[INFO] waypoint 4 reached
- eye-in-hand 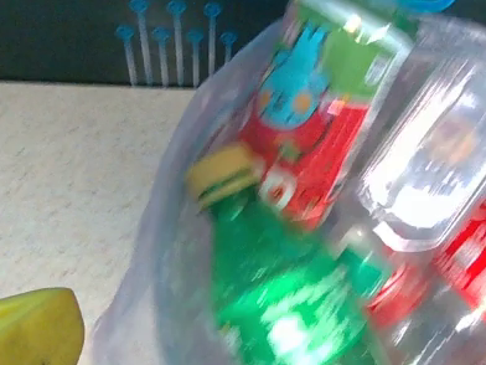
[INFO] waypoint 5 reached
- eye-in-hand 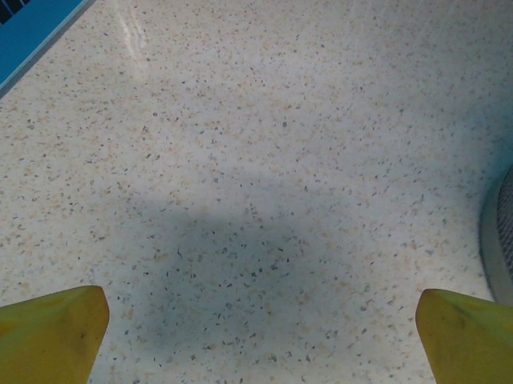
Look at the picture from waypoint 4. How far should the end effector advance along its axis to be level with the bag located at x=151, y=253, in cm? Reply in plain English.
The bag located at x=151, y=253: 9.4 cm.
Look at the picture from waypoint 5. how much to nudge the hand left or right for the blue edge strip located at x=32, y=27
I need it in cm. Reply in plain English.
22.2 cm left.
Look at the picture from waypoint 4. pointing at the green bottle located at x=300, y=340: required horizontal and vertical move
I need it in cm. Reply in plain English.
Shift it 0.7 cm left and 7.9 cm down.
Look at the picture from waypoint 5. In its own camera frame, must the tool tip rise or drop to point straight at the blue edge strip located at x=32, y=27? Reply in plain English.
Up in the wrist-cam view.
